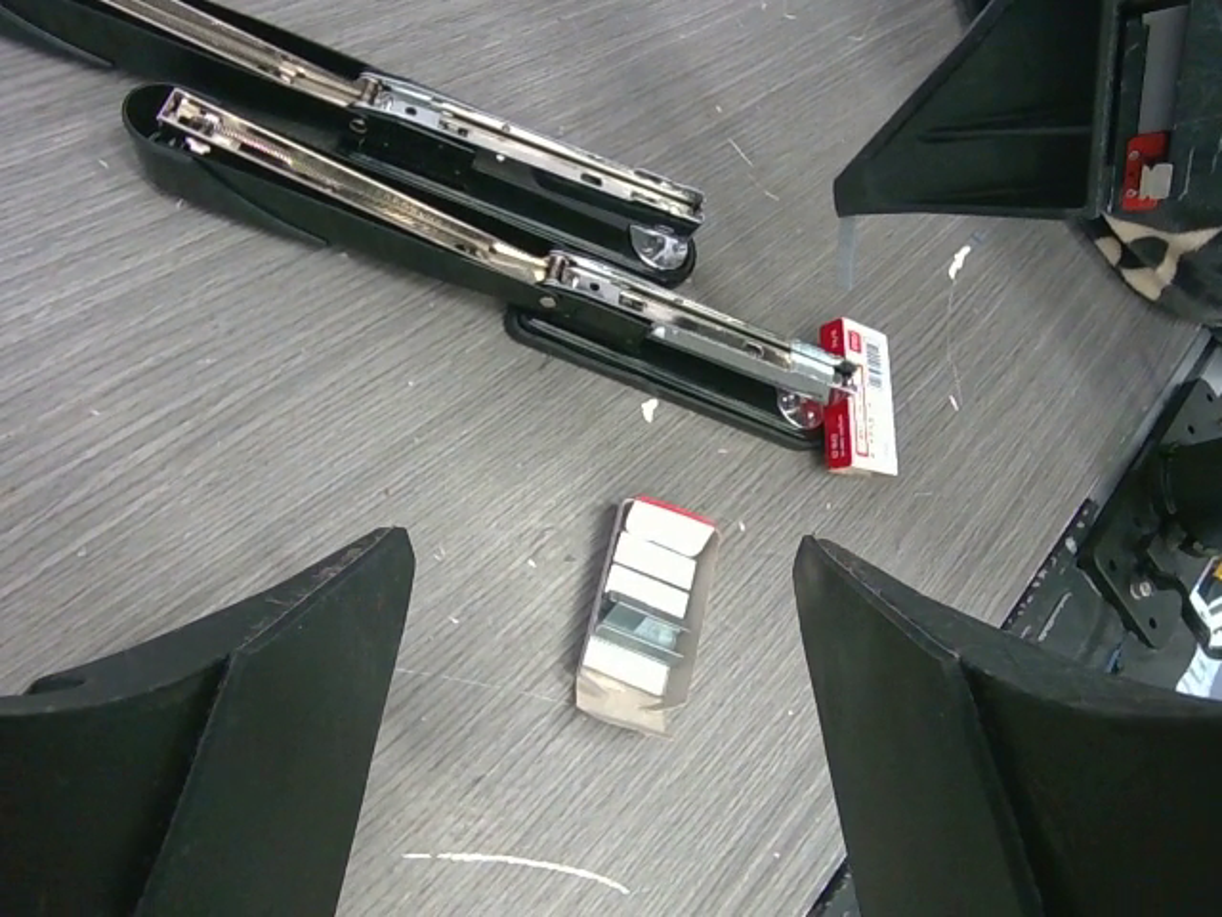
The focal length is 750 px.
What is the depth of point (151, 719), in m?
0.065
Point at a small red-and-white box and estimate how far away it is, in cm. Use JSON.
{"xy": [860, 421], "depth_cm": 32.9}
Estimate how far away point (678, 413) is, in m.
0.317
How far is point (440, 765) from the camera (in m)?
0.242
